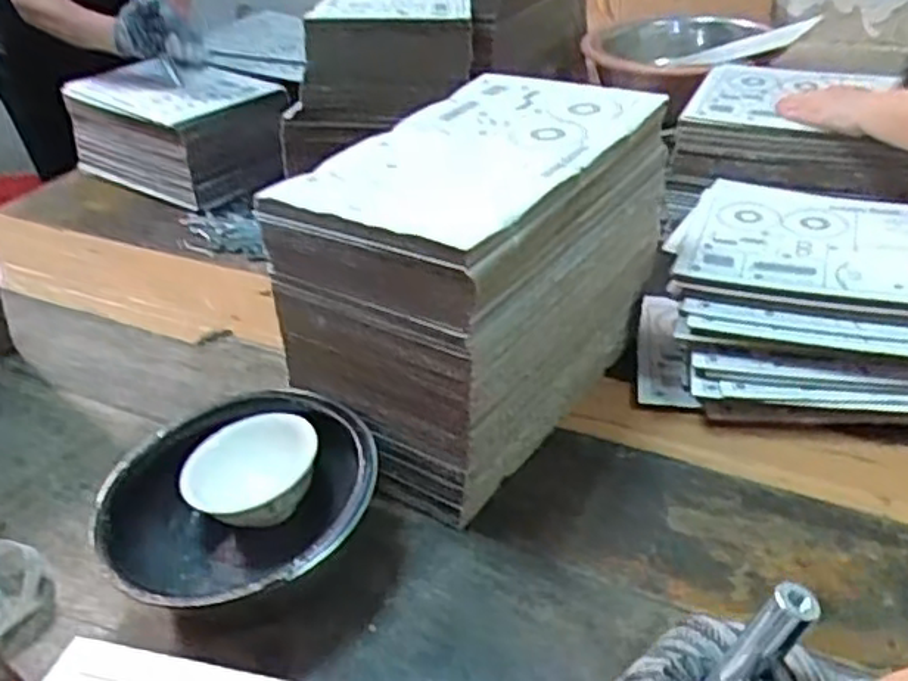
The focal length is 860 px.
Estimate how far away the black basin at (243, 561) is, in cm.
77.8
